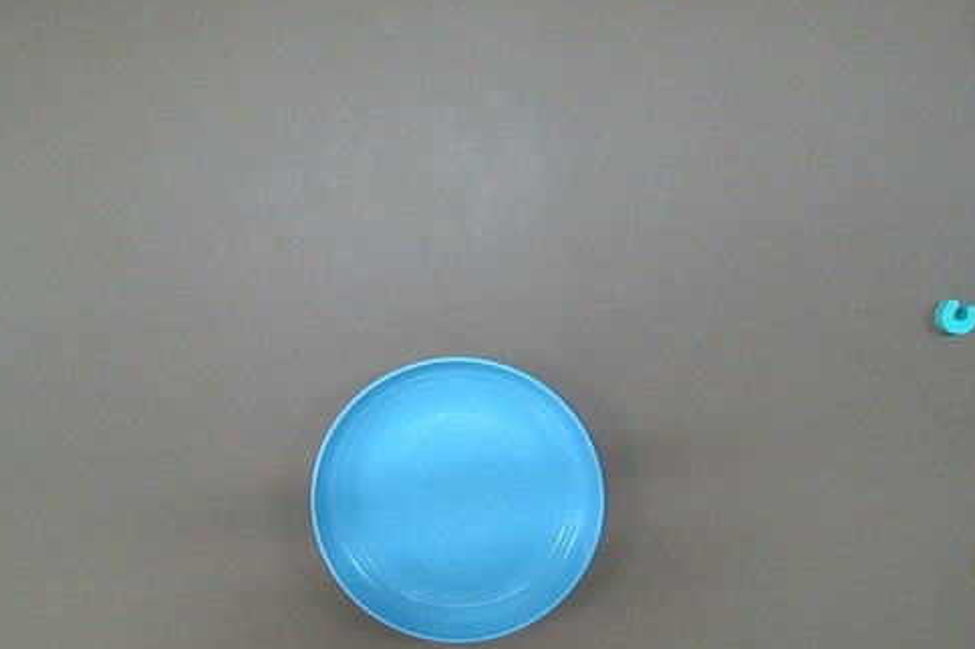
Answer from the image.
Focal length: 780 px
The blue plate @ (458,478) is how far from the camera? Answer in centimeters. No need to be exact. around 54 centimeters
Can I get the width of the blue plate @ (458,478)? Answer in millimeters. around 196 millimeters
